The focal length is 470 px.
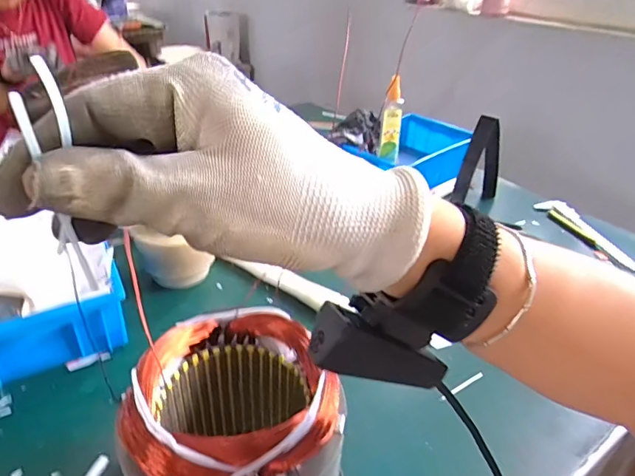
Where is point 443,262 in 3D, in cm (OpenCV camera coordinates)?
(5.3, 1.0, 19.6)

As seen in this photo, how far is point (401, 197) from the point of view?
0.175 m

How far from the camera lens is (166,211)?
14.9cm

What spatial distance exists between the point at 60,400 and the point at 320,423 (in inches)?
13.62

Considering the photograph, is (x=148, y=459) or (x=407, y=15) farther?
(x=407, y=15)

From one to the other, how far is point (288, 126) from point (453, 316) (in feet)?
0.352

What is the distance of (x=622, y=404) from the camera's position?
24.7cm

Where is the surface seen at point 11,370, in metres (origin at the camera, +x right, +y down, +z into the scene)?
(-0.333, 0.144, 0.507)

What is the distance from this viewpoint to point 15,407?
49.3 centimetres

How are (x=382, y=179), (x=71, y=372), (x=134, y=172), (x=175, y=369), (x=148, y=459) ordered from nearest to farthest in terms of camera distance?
(x=134, y=172)
(x=382, y=179)
(x=148, y=459)
(x=175, y=369)
(x=71, y=372)

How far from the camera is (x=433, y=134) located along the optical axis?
111.1cm

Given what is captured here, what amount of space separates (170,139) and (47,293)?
0.493 metres

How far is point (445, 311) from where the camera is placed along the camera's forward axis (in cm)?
20.1

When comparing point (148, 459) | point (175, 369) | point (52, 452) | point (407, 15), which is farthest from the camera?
point (407, 15)

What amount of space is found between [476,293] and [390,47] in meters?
1.785

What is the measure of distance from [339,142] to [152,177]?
2.806 ft

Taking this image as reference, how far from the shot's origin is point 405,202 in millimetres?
175

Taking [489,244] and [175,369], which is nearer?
[489,244]

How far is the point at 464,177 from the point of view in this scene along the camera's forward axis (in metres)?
0.884

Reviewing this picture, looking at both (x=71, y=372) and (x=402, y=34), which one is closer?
(x=71, y=372)

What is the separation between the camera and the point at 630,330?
0.231 meters

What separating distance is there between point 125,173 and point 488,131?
0.835m

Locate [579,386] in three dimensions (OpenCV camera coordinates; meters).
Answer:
(0.140, 0.079, 0.249)
